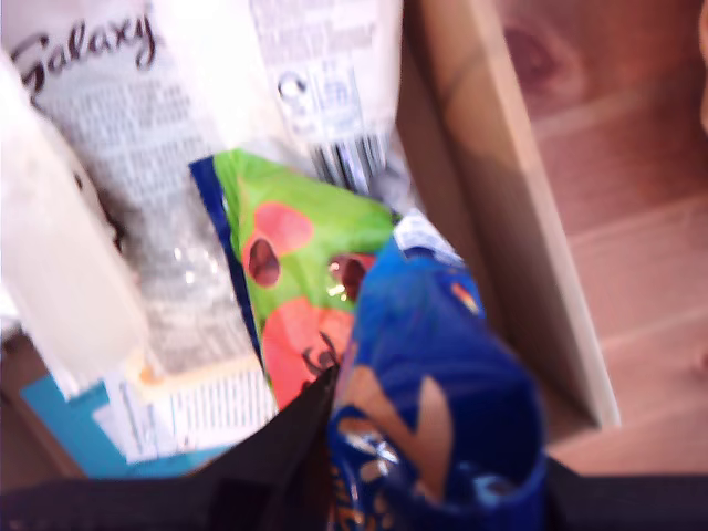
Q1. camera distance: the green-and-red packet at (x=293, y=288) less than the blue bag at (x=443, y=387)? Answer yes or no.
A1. No

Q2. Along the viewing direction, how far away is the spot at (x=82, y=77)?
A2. I'd say 134 mm.

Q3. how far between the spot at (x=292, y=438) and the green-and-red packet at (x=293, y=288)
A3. The distance is about 41 mm.

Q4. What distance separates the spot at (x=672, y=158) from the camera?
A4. Its depth is about 191 mm.

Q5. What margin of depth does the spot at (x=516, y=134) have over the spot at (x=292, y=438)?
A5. Looks like 29 mm.

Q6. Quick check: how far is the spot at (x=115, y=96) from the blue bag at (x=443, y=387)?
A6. Estimated: 120 mm.

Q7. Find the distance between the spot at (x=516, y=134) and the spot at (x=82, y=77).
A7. About 114 mm, straight-line.

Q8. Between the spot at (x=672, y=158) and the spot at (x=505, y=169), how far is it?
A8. They're about 98 mm apart.

